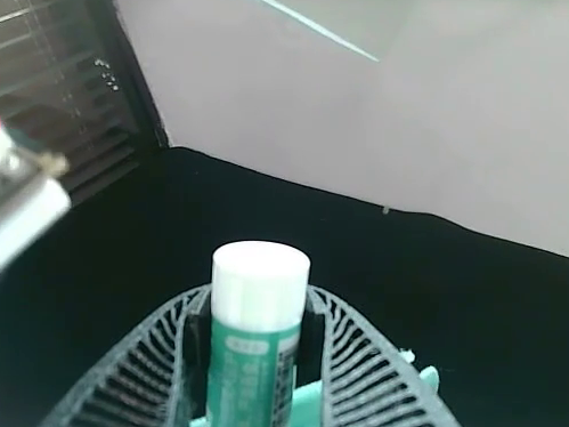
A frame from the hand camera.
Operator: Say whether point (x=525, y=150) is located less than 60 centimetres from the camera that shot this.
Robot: Yes.
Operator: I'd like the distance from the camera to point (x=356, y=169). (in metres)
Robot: Point (x=356, y=169) sits about 0.596 metres away.
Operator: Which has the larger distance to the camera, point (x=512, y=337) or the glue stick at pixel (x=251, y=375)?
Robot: Point (x=512, y=337) is further away.
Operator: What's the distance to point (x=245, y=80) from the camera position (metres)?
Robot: Maybe 0.610 metres.
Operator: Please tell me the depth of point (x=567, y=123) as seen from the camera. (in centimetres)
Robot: 42.1 centimetres or so.
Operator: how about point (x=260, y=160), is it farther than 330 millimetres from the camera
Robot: Yes.
